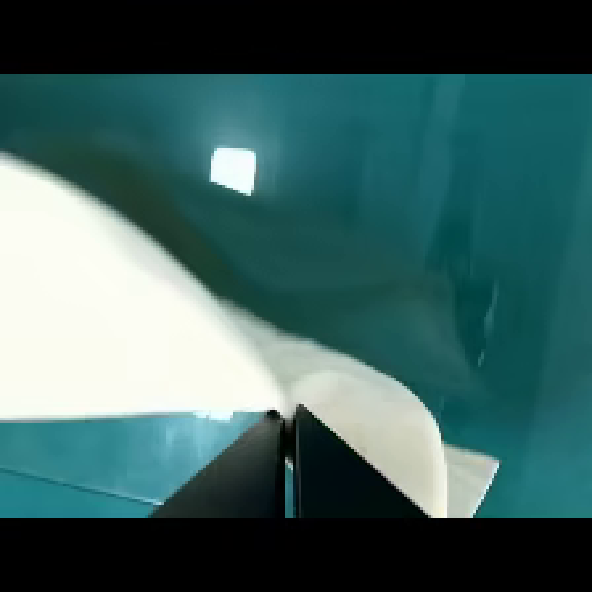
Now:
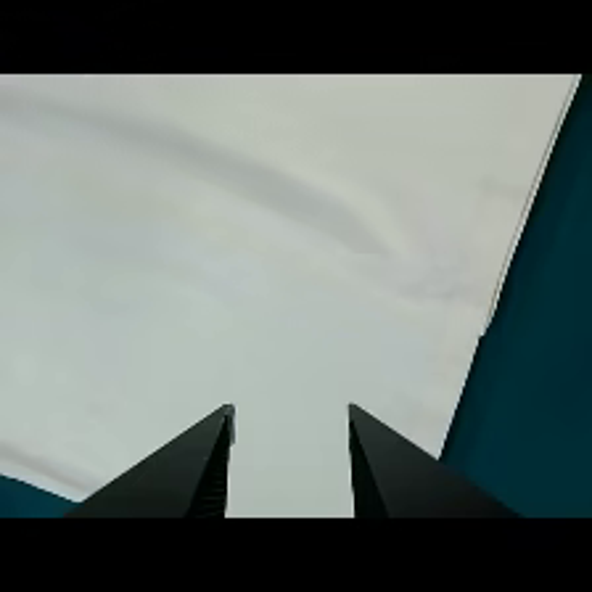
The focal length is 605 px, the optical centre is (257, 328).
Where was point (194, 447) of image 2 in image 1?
on the gripper
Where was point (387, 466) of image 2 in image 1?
on the gripper
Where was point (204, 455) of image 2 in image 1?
on the gripper
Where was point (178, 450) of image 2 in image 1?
on the gripper
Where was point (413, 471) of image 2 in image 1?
on the gripper
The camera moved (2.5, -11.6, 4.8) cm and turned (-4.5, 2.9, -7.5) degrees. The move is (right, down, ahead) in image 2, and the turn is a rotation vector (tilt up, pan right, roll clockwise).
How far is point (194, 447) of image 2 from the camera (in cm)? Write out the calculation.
In image 1: it moves with the camera, so can't triangulate
Estimated depth ≈ 13.5 cm
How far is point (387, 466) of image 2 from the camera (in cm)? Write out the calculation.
In image 1: it moves with the camera, so can't triangulate
Estimated depth ≈ 12.5 cm
